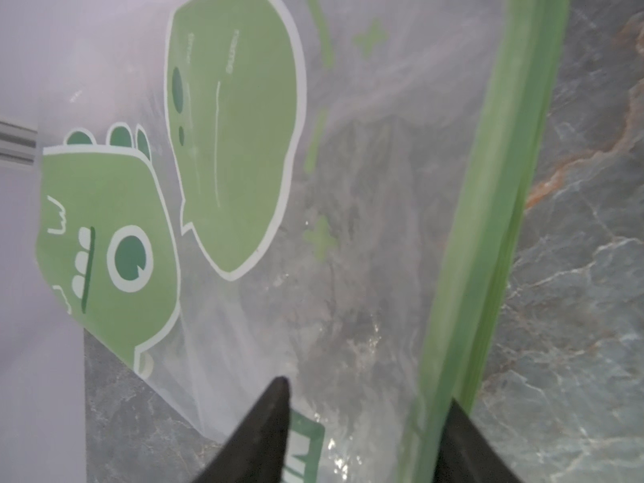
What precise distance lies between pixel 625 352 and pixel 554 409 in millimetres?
32

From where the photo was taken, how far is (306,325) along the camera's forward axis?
159 mm

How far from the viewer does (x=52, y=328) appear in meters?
0.383

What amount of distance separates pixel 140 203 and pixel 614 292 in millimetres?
266

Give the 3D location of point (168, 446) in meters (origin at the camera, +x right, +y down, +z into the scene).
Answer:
(-0.124, 0.158, 0.239)

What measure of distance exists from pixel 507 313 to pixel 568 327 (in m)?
0.020

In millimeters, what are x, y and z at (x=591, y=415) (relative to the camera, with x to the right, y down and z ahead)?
(100, 61, 91)

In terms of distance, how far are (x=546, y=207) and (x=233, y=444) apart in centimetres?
13.1

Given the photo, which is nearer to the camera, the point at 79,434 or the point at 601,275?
the point at 601,275

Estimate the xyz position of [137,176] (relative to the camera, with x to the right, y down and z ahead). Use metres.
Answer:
(-0.129, -0.043, 0.207)

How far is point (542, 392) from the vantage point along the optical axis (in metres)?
0.100

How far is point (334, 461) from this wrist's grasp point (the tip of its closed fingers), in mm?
82

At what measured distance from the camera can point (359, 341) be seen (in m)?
0.143

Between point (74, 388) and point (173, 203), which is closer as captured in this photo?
point (173, 203)

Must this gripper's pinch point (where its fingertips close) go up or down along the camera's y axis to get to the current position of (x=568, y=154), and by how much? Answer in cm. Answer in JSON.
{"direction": "up", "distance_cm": 8.2}

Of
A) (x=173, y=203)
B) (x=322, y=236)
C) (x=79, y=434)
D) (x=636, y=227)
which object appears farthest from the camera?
(x=79, y=434)

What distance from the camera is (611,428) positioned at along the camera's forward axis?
0.288 feet

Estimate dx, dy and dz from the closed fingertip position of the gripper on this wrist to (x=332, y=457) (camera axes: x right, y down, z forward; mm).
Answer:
(-4, 61, 54)

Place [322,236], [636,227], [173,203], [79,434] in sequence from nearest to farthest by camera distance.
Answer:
[636,227]
[322,236]
[173,203]
[79,434]

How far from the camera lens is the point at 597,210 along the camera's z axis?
0.092 metres

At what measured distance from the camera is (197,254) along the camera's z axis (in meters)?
0.189

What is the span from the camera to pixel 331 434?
0.150 meters

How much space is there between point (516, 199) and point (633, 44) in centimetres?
6.4

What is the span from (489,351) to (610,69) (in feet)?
0.373

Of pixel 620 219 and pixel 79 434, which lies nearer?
pixel 620 219

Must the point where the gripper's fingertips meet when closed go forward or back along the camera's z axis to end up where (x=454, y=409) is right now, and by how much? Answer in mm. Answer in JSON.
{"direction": "back", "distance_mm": 22}

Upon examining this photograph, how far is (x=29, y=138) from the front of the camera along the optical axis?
0.361 metres
